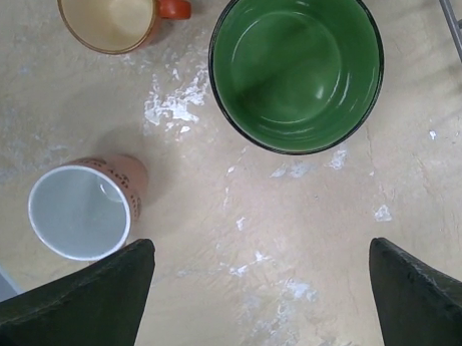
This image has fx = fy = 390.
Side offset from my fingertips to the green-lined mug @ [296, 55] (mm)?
About 21 millimeters right.
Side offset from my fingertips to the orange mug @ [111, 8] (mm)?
About 126 millimeters left.
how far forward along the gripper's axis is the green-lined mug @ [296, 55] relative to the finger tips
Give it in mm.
Looks like 209 millimeters.
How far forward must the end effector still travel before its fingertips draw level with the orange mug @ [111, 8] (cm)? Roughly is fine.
That'd be 23 centimeters.
